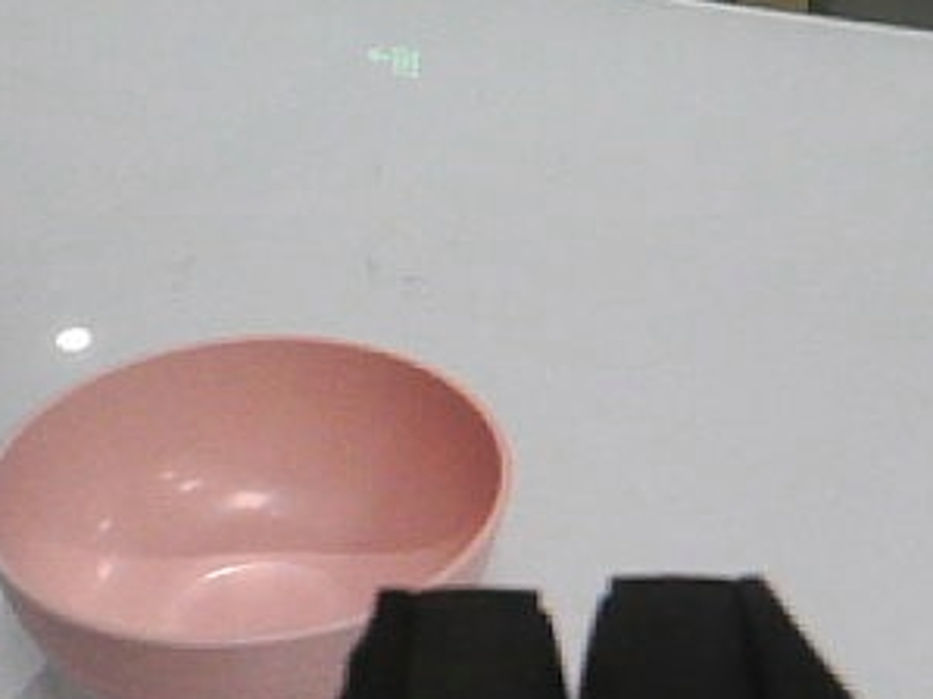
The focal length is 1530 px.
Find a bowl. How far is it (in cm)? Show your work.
Pixel: (195, 525)
Edges: (58, 669), (410, 361)
Apparent size = √((410 - 58)² + (669 - 361)²) = 468 px
Physical size ≈ 13.1 cm
Depth = focal length × physical size / apparent size = 1530 × 13.1 / 468 = 42.8 cm
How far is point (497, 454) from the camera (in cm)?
41.5
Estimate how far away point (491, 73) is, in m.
0.81
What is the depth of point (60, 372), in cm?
54.2
